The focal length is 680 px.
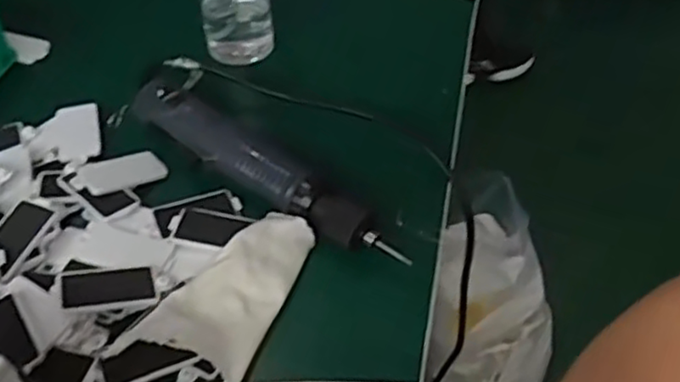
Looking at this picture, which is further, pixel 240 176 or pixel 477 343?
pixel 477 343

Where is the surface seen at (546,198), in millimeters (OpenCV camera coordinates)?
(341, 12, 1114)

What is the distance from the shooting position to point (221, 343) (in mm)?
424

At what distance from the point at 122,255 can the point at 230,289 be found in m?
0.090

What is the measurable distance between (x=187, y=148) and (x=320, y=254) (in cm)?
13.9

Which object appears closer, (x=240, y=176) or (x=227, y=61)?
(x=240, y=176)

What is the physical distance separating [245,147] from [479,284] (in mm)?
475

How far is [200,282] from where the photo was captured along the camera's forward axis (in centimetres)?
44.3

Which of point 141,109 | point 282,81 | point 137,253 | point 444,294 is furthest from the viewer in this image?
point 444,294

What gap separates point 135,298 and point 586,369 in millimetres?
273

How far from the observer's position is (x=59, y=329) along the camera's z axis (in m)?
0.415

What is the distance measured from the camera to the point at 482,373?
96.6cm

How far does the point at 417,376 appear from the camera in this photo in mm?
414

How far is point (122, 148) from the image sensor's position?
0.548 meters

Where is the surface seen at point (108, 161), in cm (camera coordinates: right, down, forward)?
(-18.0, -2.3, 53.2)

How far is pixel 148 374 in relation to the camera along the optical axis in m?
0.416

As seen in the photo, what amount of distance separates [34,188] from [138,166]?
76 mm

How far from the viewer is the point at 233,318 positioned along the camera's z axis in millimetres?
437

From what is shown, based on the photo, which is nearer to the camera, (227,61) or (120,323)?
(120,323)

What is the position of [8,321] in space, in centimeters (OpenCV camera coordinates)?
(-20.3, 8.0, 42.2)

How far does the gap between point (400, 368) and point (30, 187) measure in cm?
30.6

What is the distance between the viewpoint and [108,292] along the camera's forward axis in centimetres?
43.4

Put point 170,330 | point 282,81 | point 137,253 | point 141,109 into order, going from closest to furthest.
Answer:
point 170,330
point 137,253
point 141,109
point 282,81
